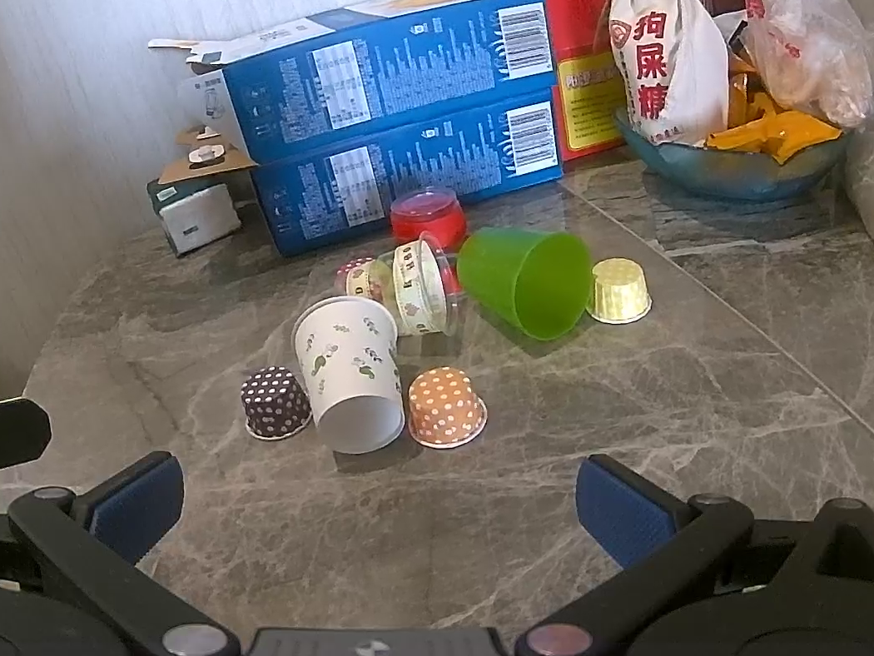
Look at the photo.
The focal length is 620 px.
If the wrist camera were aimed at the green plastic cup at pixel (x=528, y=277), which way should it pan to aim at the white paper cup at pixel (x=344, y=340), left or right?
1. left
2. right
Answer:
1
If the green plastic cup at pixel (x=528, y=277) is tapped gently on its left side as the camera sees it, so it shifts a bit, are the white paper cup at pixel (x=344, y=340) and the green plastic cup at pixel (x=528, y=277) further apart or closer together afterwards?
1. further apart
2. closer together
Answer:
1
